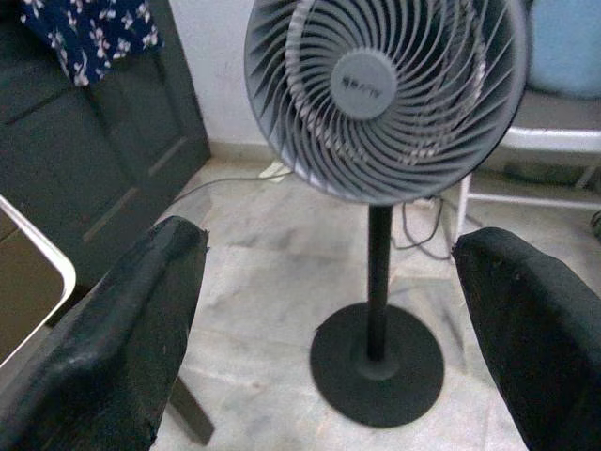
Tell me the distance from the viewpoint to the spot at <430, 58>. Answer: 0.322 metres
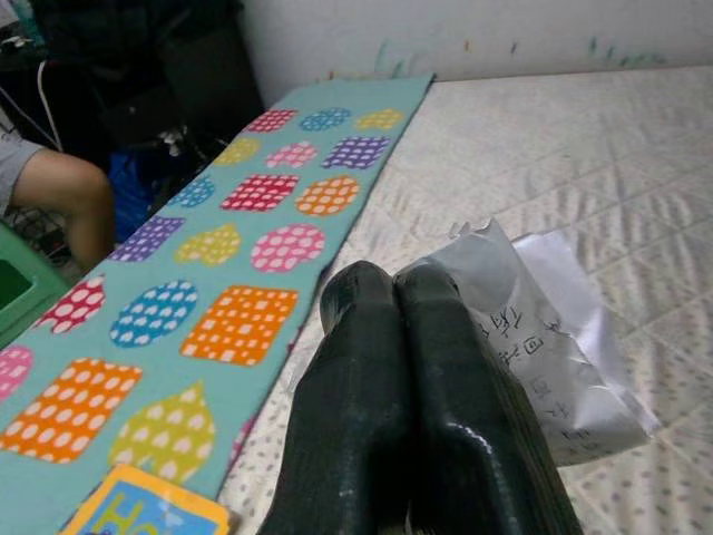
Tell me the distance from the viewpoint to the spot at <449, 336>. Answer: 0.069 metres
